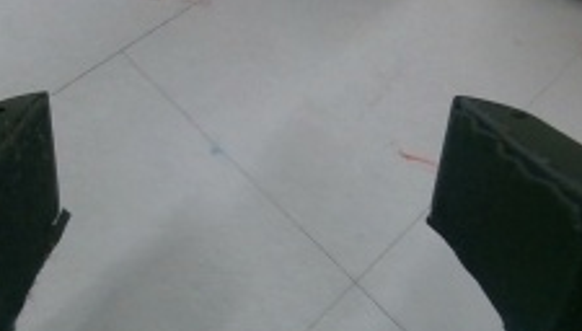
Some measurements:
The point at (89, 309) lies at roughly 12.5 cm from the camera.
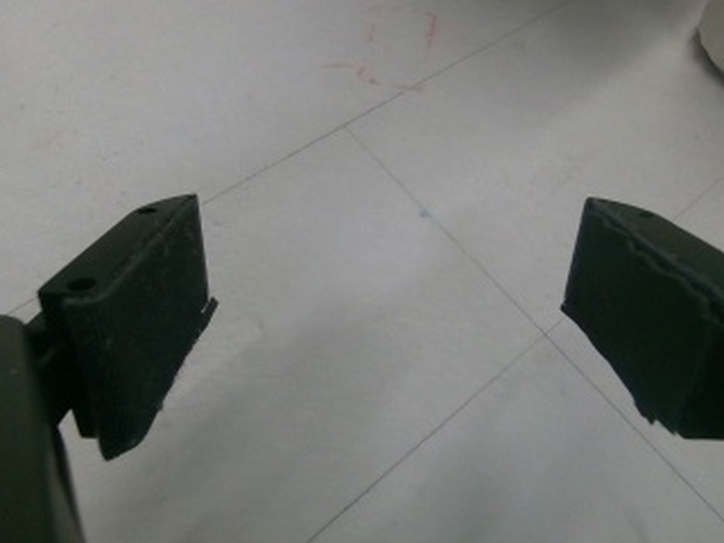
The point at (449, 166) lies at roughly 16.3 cm from the camera.
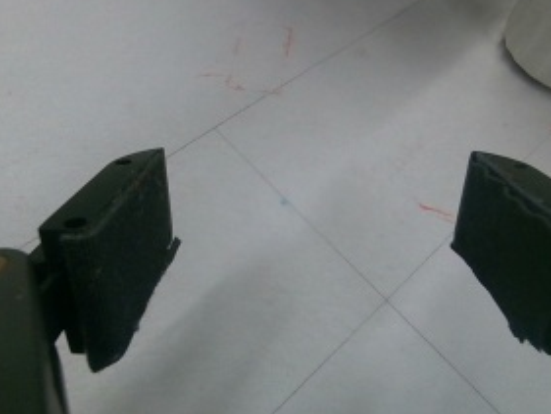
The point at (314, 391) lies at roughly 12.6 cm from the camera.
